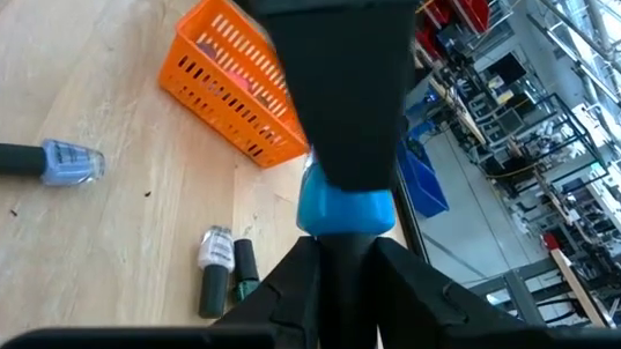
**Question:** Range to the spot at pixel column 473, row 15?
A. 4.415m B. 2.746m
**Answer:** A

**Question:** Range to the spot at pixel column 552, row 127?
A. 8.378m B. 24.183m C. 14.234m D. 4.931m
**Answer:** D

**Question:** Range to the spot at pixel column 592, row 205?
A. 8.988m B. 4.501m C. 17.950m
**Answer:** B

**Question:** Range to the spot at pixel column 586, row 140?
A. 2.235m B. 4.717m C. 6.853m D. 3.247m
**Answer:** B

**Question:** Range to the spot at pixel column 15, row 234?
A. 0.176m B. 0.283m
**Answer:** A

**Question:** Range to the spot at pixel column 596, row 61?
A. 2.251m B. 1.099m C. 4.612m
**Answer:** C

